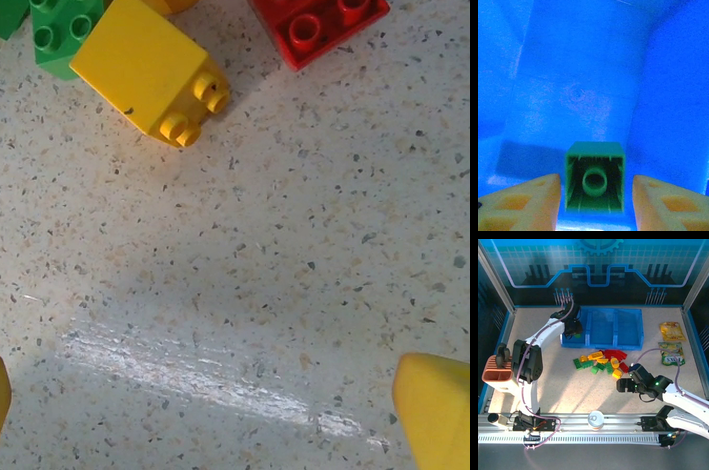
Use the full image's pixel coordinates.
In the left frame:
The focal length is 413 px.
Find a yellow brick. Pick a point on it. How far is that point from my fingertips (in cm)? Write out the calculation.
Where the fingertips would meet: at (200, 377), depth ≈ 9.3 cm
Yellow brick: at (150, 67), depth ≈ 12.9 cm
Ahead = object depth - fingertip depth = 12.9 - 9.3 = 3.6 cm
Right of the fingertips ≈ -1.5 cm
Down from the fingertips ≈ -8.4 cm
Distance = √(ahead² + right² + down²) = √(3.6² + (-1.5)² + (-8.4)²) = 9.3 cm
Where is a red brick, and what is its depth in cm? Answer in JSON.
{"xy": [313, 10], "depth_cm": 12.8}
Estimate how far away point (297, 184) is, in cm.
14.7
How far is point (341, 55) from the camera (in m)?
0.142
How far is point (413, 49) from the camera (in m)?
0.136
